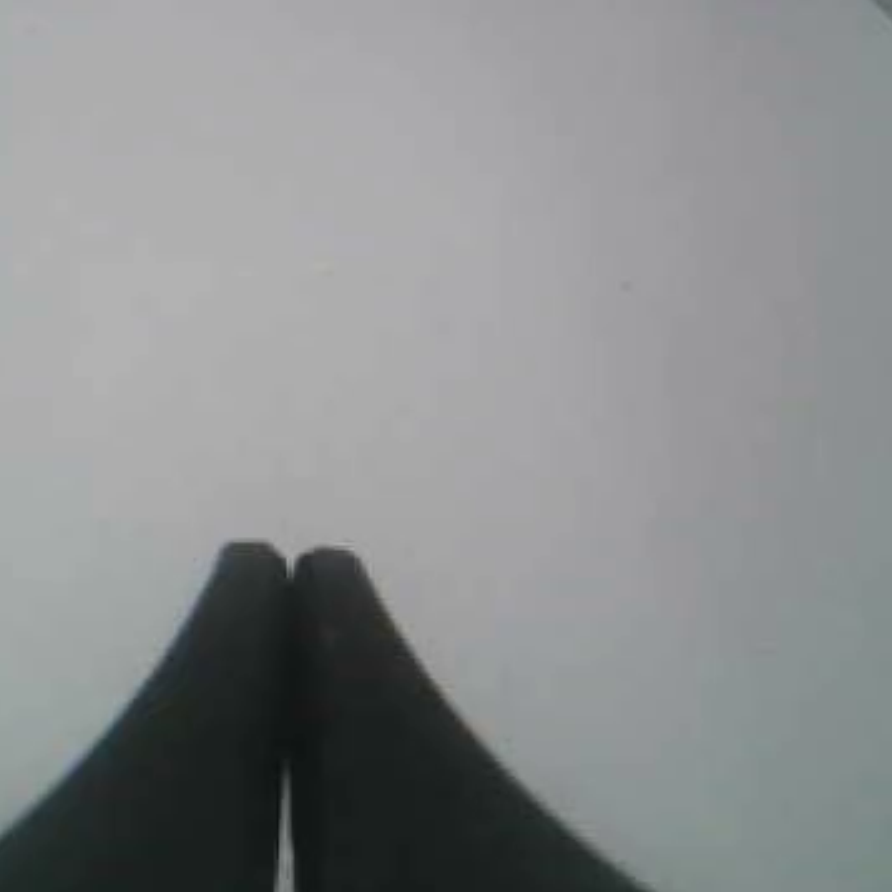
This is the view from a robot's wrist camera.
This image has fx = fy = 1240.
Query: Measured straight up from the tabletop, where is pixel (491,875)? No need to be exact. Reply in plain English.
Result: Relative to the tabletop, the height of pixel (491,875) is 19 centimetres.
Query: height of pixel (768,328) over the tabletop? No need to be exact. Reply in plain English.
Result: Pixel (768,328) is 0 centimetres above the tabletop.
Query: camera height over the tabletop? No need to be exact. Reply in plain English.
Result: The lens's height over the tabletop is 25 centimetres.
